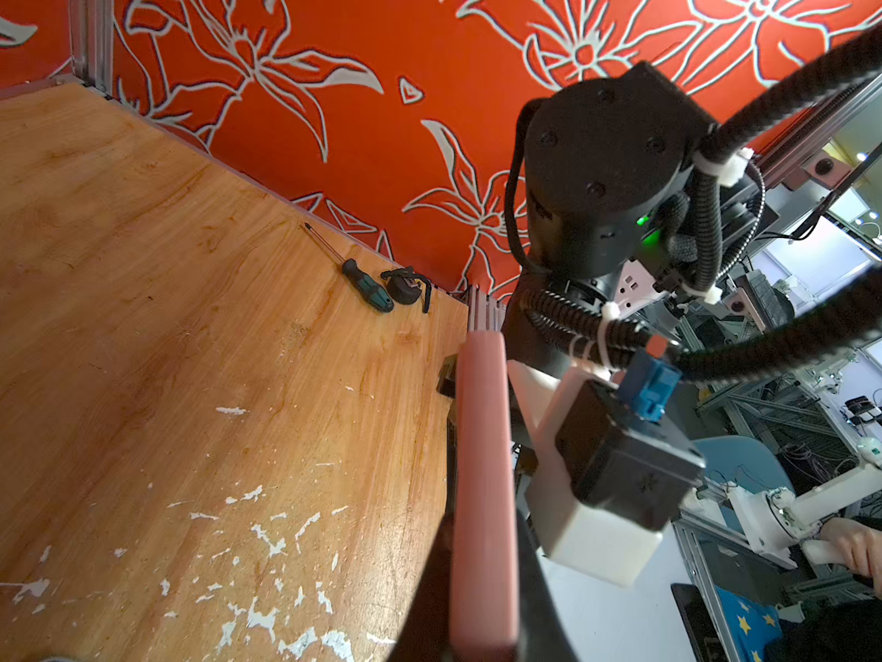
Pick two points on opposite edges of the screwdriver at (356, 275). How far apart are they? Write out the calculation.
Actual span ~ 21.8 cm
Edge pixels: (304, 223), (391, 310)
Span in the image = sqrt((391 - 304)**2 + (310 - 223)**2) = 123 px
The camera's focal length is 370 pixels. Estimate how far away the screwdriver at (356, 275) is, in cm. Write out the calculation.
Depth = focal length * actual span / span in the image = 370 * 21.8 / 123 = 65.6 cm
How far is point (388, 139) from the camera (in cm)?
66.6
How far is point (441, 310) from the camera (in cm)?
73.4
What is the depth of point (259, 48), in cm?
58.7
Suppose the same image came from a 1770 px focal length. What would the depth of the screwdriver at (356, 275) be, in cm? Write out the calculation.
Depth = focal length * actual span / span in the image = 1770 * 21.8 / 123 = 313.7 cm
